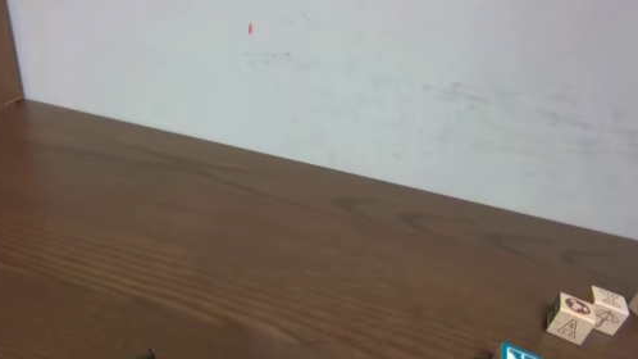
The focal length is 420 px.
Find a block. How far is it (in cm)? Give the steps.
Pixel: (570, 316)
Edges: (563, 337), (579, 299)
Apparent size = sqrt((579 - 563)**2 + (337 - 299)**2) = 41 px
Actual size ~ 3.8 cm
Distance from the camera = focal length * actual size / apparent size = 420 * 3.8 / 41 = 38.9 cm
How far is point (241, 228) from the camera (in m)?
0.45
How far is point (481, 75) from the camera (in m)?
0.52
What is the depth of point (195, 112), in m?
0.61
